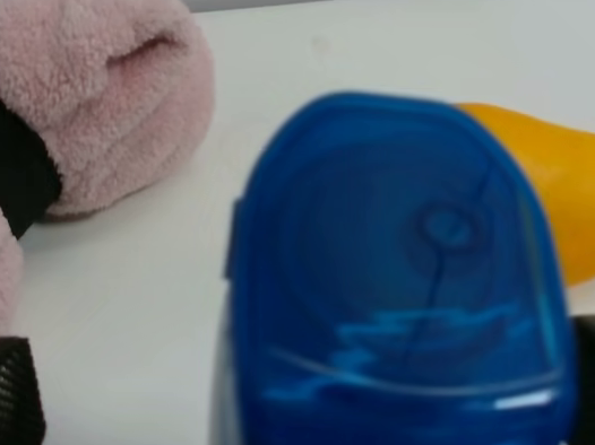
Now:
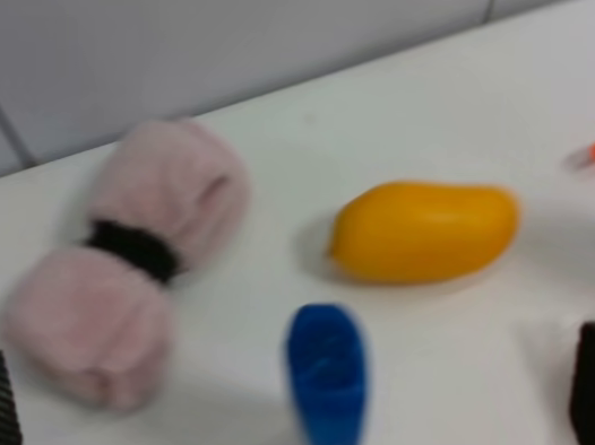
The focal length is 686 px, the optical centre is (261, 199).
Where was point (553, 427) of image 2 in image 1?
out of view
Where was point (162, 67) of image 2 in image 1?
out of view
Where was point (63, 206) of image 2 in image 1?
out of view
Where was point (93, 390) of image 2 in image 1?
out of view
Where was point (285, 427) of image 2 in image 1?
out of view
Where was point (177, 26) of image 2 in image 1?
out of view
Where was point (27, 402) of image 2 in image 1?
out of view
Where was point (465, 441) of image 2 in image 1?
out of view
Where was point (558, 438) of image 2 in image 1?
out of view
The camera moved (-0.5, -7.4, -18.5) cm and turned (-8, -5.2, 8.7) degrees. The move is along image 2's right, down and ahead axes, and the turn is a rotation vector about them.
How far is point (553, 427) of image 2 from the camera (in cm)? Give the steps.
Match in image 1: out of view, so can't triangulate
Estimated depth ≈ 38.8 cm
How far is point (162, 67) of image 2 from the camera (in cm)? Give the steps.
Match in image 1: out of view, so can't triangulate
Estimated depth ≈ 51.2 cm
